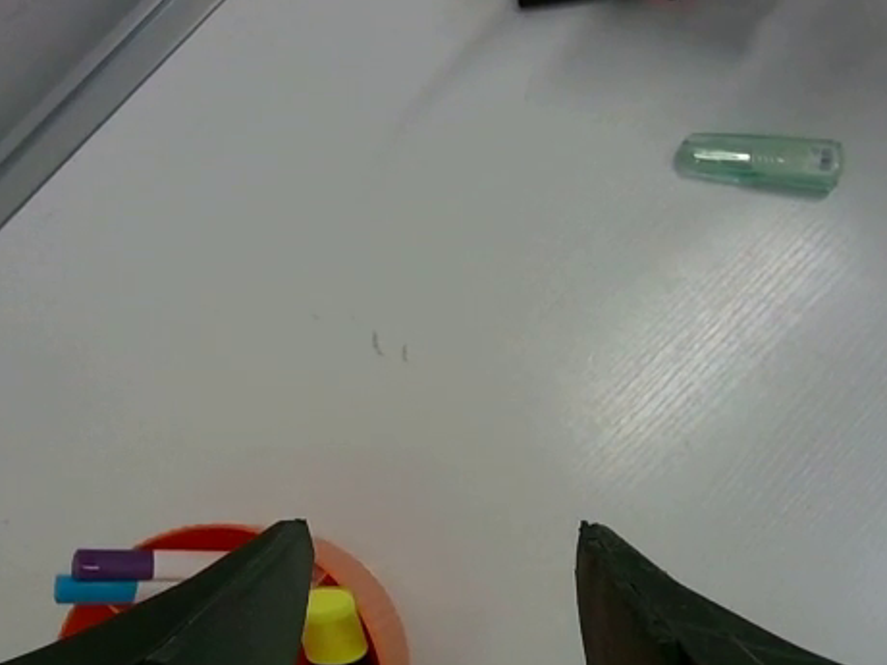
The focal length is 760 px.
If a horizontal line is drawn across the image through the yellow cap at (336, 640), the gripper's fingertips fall above it.
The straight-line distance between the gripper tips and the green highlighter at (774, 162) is 13.8 in.
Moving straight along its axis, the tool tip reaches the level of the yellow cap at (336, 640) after 2.1 in.
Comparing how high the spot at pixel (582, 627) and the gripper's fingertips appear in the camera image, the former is lower.
